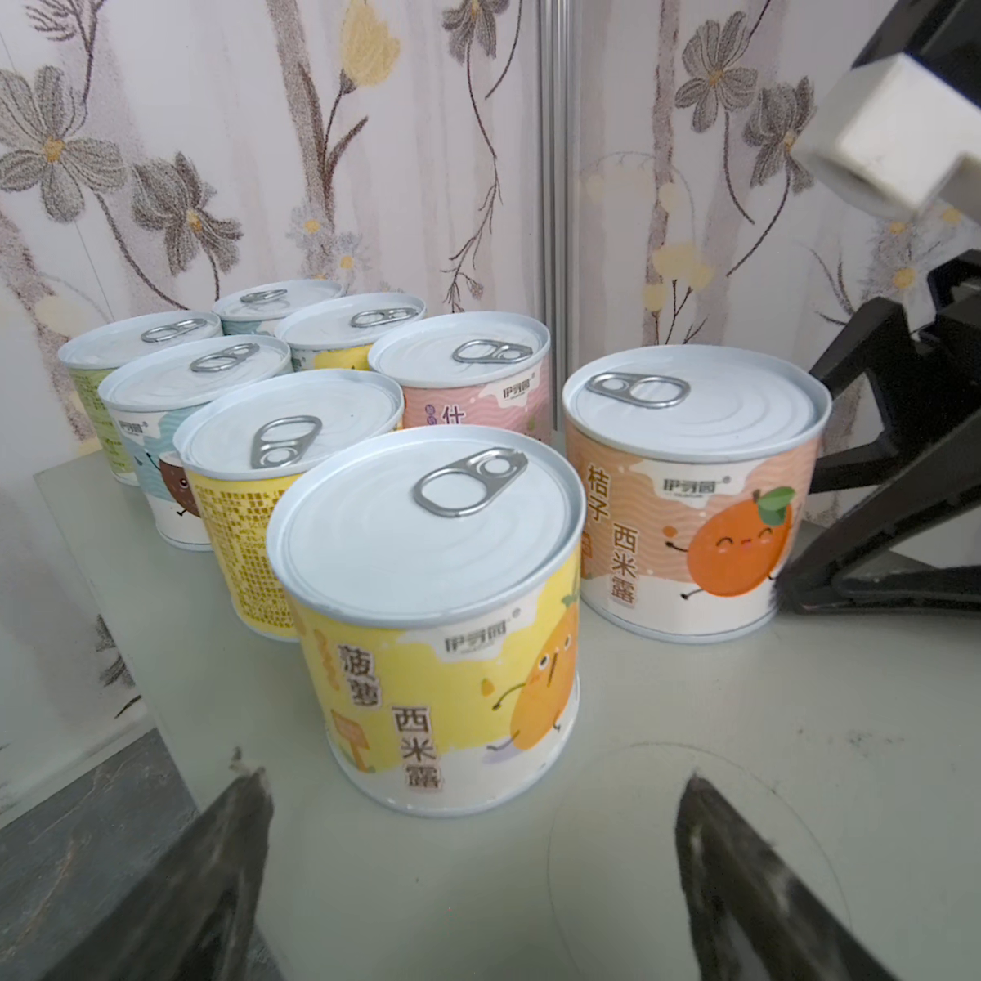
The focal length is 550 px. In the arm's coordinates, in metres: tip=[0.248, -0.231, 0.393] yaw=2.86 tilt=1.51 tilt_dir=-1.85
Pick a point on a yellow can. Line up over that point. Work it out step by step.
Yellow can: pixel (426, 536)
Spot straight below the gripper: (479, 920)
Error right in the image: about -0.007 m
Error up in the image: about 0.047 m
Image right, in the arm's axes = (cos(yaw), sin(yaw)) = (cos(2.86), sin(2.86)) = (-0.961, 0.278)
Image up, in the arm's axes = (-sin(yaw), cos(yaw)) = (-0.278, -0.961)
Move = error right * image right + error up * image up = -0.007 * (-0.961, 0.278) + 0.047 * (-0.278, -0.961) = (-0.006, -0.047) m
Goal = tip + move = (0.248, -0.231) + (-0.006, -0.047) = (0.242, -0.278) m
Distance to move = sqrt((-0.006)^2 + (-0.047)^2) = 0.047 m
Lined up before moving (within 0.02 m)? 0.047 >= 0.02, so no
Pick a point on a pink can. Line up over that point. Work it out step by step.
Pink can: pixel (463, 362)
Spot straight below the gripper: (479, 920)
Error right in the image: about 0.003 m
Error up in the image: about 0.150 m
Image right, in the arm's axes = (cos(yaw), sin(yaw)) = (cos(2.86), sin(2.86)) = (-0.961, 0.278)
Image up, in the arm's axes = (-sin(yaw), cos(yaw)) = (-0.278, -0.961)
Move = error right * image right + error up * image up = 0.003 * (-0.961, 0.278) + 0.150 * (-0.278, -0.961) = (-0.045, -0.143) m
Goal = tip + move = (0.248, -0.231) + (-0.045, -0.143) = (0.203, -0.374) m
Distance to move = sqrt((-0.045)^2 + (-0.143)^2) = 0.150 m
Lined up before moving (within 0.02 m)? 0.150 >= 0.02, so no
